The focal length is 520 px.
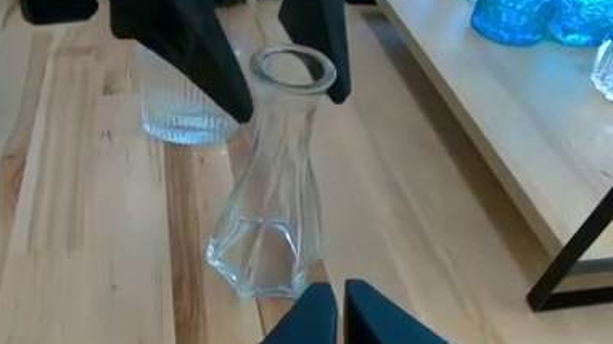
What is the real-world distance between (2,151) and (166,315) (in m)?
0.17

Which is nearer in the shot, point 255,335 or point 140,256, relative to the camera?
point 255,335

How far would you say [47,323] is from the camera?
0.819 ft

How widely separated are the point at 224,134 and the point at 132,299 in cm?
14.7

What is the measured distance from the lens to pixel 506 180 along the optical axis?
329 millimetres

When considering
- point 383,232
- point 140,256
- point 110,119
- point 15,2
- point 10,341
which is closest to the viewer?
point 10,341

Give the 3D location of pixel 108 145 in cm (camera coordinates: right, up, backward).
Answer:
(-13.6, 1.8, -35.6)

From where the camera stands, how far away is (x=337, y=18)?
230 millimetres

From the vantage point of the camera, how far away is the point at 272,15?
0.54m

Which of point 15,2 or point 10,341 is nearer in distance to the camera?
point 10,341

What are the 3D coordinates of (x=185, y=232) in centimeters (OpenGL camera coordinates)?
(-7.2, -3.6, -30.9)

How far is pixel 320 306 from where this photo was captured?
0.09 m

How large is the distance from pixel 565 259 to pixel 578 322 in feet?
0.18

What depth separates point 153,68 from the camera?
33.9 cm

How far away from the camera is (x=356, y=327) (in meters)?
0.08

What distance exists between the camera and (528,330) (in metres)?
0.29

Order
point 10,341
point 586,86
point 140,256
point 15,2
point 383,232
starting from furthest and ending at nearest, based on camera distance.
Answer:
point 15,2
point 586,86
point 383,232
point 140,256
point 10,341

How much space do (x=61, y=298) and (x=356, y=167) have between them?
0.690ft

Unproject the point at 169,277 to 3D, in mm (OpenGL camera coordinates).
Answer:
(-76, -58, -282)

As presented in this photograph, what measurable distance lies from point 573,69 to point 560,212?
18.8 cm

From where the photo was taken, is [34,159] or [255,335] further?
[34,159]

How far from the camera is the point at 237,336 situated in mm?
261

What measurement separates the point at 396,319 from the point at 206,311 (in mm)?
204
